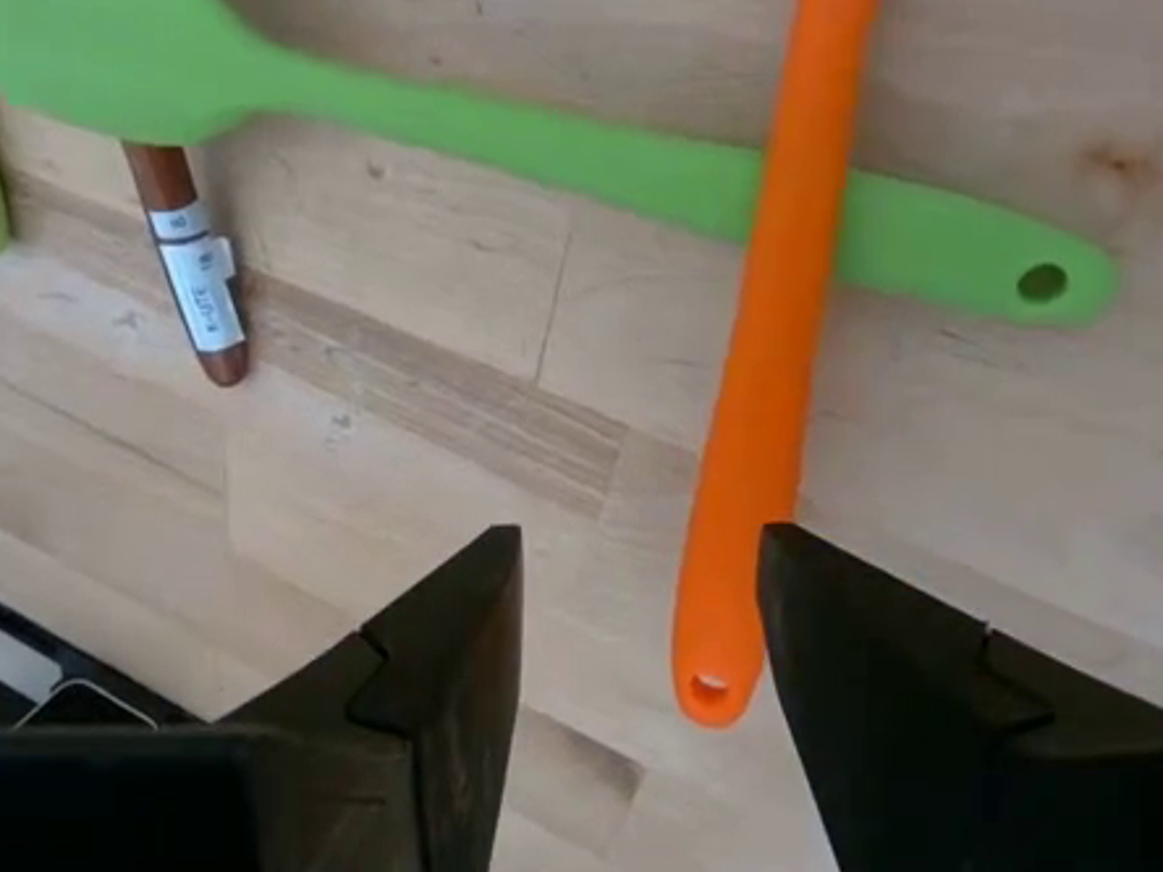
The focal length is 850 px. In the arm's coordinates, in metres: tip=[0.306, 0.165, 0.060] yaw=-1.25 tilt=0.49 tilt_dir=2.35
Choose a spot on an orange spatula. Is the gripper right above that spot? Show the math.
Orange spatula: at (768, 331)
Going straight down, the gripper lands at: (713, 427)
Error right in the picture ≈ 0.006 m
Error up in the picture ≈ 0.017 m
Picture right, in the arm's axes = (cos(yaw), sin(yaw)) = (cos(-1.25), sin(-1.25)) = (0.315, -0.949)
Picture up, in the arm's axes = (-sin(yaw), cos(yaw)) = (0.949, 0.315)
Move = error right · picture right + error up · picture up = 0.006 · (0.315, -0.949) + 0.017 · (0.949, 0.315) = (0.018, 0.000) m
Goal = tip + move = (0.306, 0.165) + (0.018, 0.000) = (0.324, 0.165) m
Distance to move = √(0.018² + 0.000²) = 0.018 m
Lined up (within 0.02 m)? 0.018 < 0.02, so yes
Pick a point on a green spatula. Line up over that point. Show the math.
Green spatula: at (370, 95)
Going straight down, the gripper lands at: (713, 427)
Error right in the picture ≈ -0.066 m
Error up in the picture ≈ 0.044 m
Picture right, in the arm's axes = (cos(yaw), sin(yaw)) = (cos(-1.25), sin(-1.25)) = (0.315, -0.949)
Picture up, in the arm's axes = (-sin(yaw), cos(yaw)) = (0.949, 0.315)
Move = error right · picture right + error up · picture up = -0.066 · (0.315, -0.949) + 0.044 · (0.949, 0.315) = (0.021, 0.076) m
Goal = tip + move = (0.306, 0.165) + (0.021, 0.076) = (0.327, 0.241) m
Distance to move = √(0.021² + 0.076²) = 0.079 m
Already lined up (within 0.02 m)? 0.079 ≥ 0.02, so no
